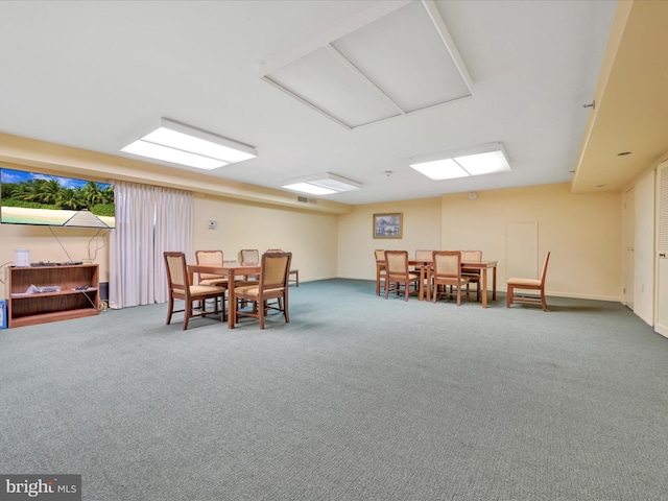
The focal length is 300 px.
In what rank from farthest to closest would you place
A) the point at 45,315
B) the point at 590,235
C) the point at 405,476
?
the point at 590,235, the point at 45,315, the point at 405,476

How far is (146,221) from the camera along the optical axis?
18.2 feet

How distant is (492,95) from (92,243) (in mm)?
6178

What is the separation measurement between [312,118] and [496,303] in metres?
4.83

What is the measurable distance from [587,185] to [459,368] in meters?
5.29

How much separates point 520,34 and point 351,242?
8513 mm

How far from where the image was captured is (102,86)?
2.71 m

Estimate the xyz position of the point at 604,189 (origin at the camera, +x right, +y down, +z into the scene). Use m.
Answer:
(5.49, -1.24, 6.06)

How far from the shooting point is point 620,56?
1777mm

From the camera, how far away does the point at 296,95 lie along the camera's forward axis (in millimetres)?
2770

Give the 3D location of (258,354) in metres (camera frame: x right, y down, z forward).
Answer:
(-0.73, 1.00, 2.88)

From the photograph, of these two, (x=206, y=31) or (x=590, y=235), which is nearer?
(x=206, y=31)

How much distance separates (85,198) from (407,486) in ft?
19.5

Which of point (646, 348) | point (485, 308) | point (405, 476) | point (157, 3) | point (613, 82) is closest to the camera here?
point (405, 476)

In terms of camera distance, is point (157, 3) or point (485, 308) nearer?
point (157, 3)

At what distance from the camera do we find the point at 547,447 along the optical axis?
5.09 feet

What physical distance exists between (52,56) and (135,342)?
103 inches

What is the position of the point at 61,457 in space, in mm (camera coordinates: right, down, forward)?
(-1316, 999, 1441)

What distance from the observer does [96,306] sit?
4.66 meters

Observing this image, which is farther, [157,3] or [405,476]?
[157,3]

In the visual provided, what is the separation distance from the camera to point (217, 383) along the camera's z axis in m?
2.26

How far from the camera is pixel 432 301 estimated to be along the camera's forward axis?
19.5 feet

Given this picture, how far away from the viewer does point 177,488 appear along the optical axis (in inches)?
49.5
